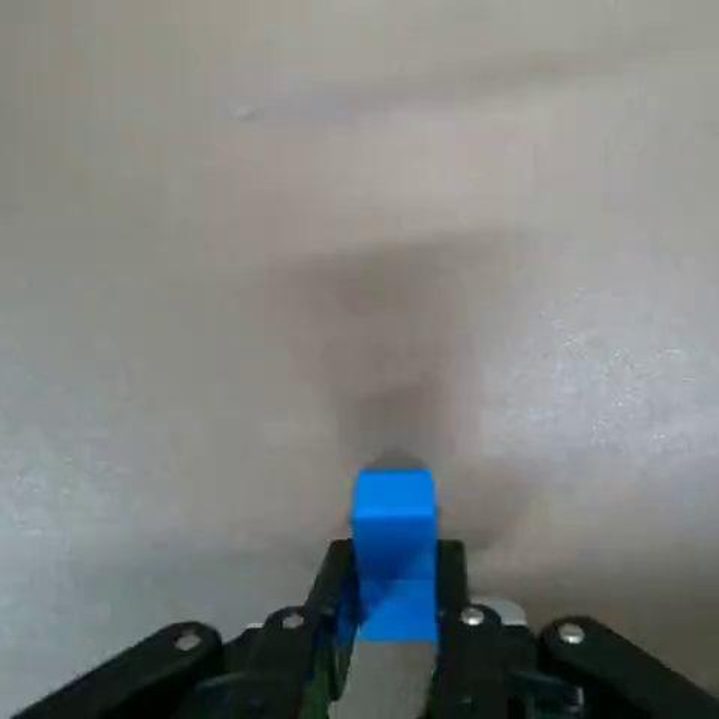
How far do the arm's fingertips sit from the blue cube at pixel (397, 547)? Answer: That's about 1.9 cm.
